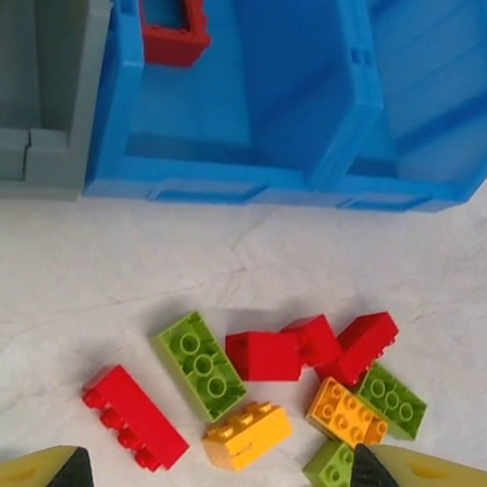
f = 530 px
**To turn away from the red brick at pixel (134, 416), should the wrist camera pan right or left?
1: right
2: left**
1

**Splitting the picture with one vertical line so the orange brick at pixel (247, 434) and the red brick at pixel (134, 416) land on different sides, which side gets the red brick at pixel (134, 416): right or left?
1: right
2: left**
2

